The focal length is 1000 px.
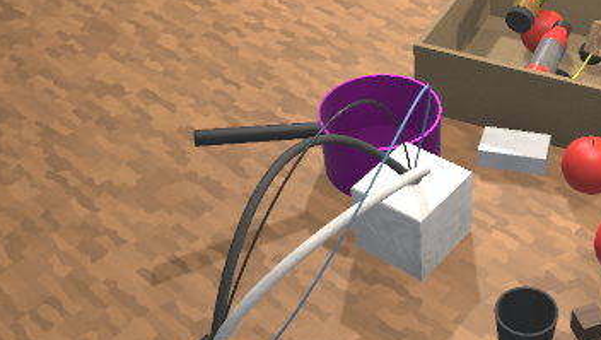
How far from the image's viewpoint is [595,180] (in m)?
1.30

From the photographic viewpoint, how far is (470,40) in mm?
1641

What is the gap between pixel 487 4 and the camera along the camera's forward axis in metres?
1.67

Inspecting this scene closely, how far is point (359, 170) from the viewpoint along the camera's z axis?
134.7 centimetres

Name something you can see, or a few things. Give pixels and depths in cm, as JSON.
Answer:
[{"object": "cup", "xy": [525, 316], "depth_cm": 113.1}, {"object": "cube", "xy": [589, 323], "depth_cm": 114.1}]
